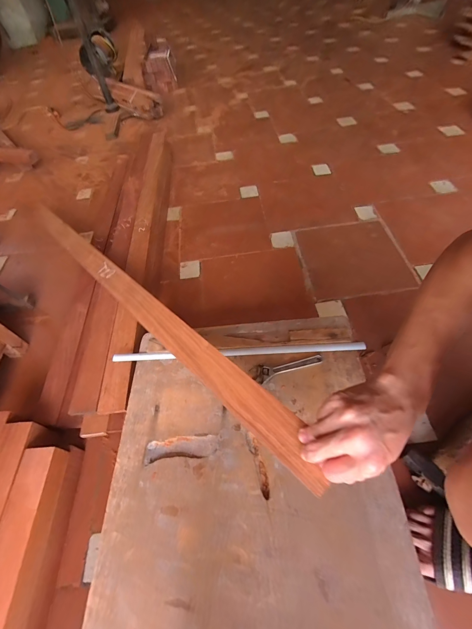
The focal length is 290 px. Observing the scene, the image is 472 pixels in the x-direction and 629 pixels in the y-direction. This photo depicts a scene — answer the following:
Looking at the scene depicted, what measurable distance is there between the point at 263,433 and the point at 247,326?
27.0cm

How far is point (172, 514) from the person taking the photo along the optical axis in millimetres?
429

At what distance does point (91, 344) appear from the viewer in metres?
0.675

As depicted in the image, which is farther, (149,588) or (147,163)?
(147,163)

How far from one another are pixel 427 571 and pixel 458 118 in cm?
177.5

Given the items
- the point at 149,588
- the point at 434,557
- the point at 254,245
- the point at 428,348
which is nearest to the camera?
the point at 428,348

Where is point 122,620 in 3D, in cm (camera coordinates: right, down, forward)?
(-14.3, 38.6, 36.9)

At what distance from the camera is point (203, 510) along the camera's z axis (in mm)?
429

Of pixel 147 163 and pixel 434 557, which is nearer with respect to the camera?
pixel 434 557

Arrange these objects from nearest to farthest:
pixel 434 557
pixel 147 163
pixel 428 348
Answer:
pixel 428 348, pixel 434 557, pixel 147 163

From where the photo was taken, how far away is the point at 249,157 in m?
1.240

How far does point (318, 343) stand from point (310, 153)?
985 millimetres

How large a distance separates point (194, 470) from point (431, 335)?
386 mm

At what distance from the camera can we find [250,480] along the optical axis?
1.472 feet

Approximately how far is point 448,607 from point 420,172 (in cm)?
127.1

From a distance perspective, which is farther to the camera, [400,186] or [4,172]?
[4,172]

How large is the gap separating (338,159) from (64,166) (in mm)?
1235

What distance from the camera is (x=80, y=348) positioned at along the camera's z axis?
0.705 metres

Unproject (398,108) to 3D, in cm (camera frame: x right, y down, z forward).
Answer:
(79.7, -100.9, 142.9)

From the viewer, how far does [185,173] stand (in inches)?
48.14

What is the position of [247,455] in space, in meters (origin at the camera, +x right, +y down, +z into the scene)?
(0.018, 0.227, 0.470)

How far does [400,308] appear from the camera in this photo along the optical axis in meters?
0.699

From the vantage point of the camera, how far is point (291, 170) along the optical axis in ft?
3.801
